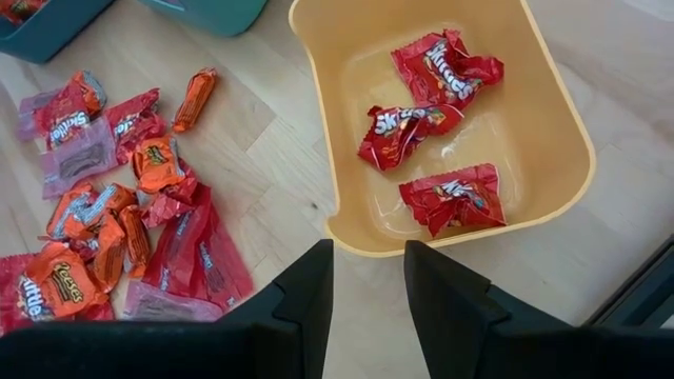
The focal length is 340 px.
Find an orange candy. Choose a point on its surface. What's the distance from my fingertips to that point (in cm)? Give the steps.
Where the fingertips would meet: pixel (371, 249), depth ≈ 10.9 cm
Orange candy: pixel (202, 83), depth ≈ 34.0 cm
Ahead = object depth - fingertip depth = 34.0 - 10.9 = 23.1 cm
Right of the fingertips ≈ -14.8 cm
Down from the fingertips ≈ -12.8 cm
Total distance = sqrt(ahead^2 + right^2 + down^2) = sqrt(23.1^2 + (-14.8)^2 + (-12.8)^2) = 30.3 cm
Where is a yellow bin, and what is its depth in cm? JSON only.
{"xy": [520, 132], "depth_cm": 23.5}
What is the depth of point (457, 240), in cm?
17.2
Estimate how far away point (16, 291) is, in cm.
33.5
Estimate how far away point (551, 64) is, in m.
0.178
